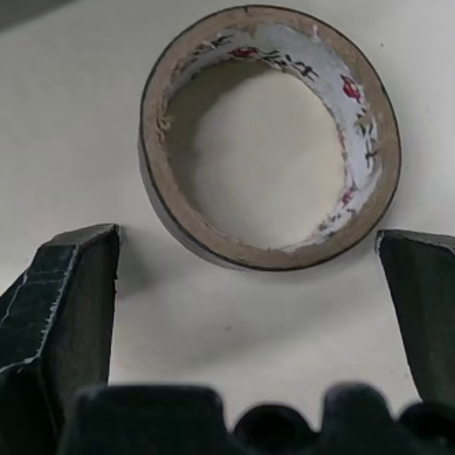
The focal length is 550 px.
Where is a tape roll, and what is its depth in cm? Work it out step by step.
Position in the image: (295, 43)
Endpoints: (269, 7), (269, 270)
Apparent span = 270 - 7 = 263 px
Actual span ≈ 5.2 cm
Distance from the camera = focal length * actual span / apparent span = 550 * 5.2 / 263 = 10.9 cm
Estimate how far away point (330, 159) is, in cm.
11.8
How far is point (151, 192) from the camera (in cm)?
10.2
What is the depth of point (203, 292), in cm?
11.0
